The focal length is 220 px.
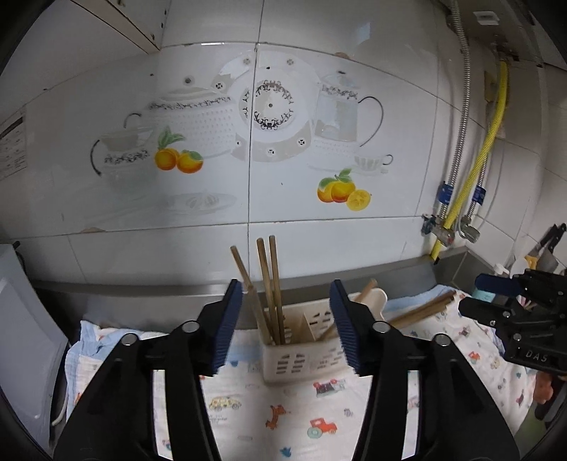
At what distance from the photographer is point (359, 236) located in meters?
0.381

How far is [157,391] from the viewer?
0.238 m

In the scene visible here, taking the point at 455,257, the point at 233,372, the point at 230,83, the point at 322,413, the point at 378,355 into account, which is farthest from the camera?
the point at 455,257

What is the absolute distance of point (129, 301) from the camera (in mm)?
288

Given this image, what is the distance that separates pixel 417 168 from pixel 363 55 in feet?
0.740

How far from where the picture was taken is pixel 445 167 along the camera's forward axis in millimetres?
361

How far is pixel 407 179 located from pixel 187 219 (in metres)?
0.376

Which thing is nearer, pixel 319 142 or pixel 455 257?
pixel 319 142

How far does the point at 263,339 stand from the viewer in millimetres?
227

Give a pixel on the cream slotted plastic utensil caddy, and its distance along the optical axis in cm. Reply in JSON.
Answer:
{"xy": [301, 354], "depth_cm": 24.4}

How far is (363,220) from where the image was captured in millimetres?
365

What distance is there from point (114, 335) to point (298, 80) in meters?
0.532

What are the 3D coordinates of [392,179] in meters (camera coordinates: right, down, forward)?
(0.185, -0.086, 0.341)

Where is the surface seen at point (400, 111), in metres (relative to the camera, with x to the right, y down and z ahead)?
(0.187, -0.192, 0.283)

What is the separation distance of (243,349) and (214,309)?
1.030 ft

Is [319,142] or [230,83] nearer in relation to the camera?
[230,83]

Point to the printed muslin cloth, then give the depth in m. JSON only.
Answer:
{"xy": [276, 415], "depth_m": 0.243}

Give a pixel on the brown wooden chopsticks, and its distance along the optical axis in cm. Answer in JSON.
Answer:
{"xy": [269, 291], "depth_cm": 25.9}

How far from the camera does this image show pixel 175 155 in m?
0.241

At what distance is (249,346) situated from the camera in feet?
1.166
